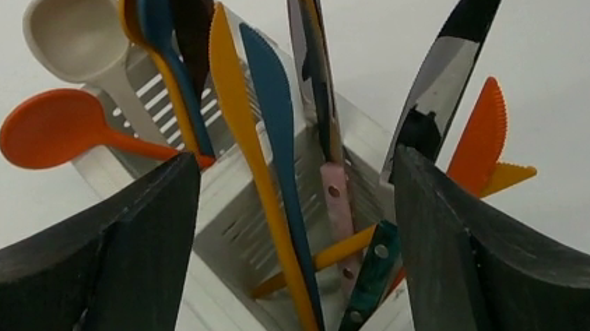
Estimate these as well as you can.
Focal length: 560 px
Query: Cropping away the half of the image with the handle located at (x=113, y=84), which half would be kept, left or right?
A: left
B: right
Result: B
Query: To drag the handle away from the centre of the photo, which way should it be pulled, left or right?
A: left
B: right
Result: A
